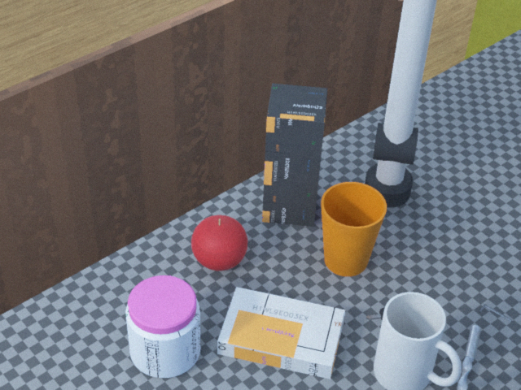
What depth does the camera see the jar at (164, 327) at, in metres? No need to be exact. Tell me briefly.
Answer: It's roughly 1.1 metres from the lens.
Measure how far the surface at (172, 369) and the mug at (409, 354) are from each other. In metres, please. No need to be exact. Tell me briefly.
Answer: Just about 0.3 metres.
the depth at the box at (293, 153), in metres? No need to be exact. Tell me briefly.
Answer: Its depth is about 1.3 metres.
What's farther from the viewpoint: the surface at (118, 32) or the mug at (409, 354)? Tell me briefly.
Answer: The surface at (118, 32) is the more distant one.
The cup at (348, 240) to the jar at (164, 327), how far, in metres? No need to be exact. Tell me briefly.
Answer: Just about 0.3 metres.
